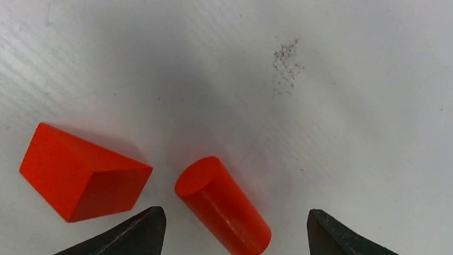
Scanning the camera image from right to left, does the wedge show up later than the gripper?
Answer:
yes
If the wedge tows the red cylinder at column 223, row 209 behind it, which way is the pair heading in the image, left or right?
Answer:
left
